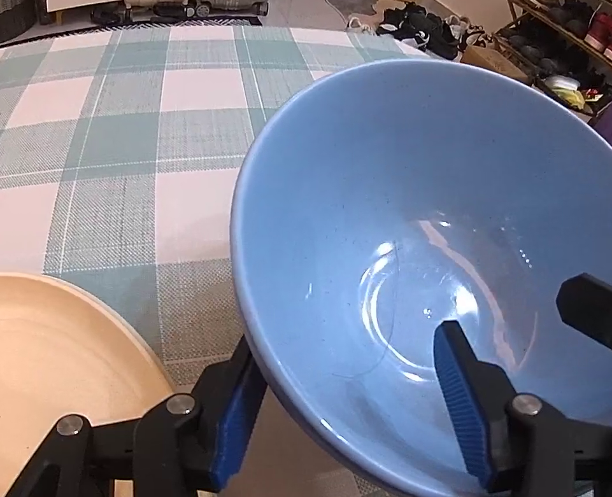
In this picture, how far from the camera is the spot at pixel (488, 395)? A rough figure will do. 0.08 m
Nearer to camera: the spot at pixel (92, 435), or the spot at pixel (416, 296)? The spot at pixel (92, 435)
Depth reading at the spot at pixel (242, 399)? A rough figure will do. 0.09 m
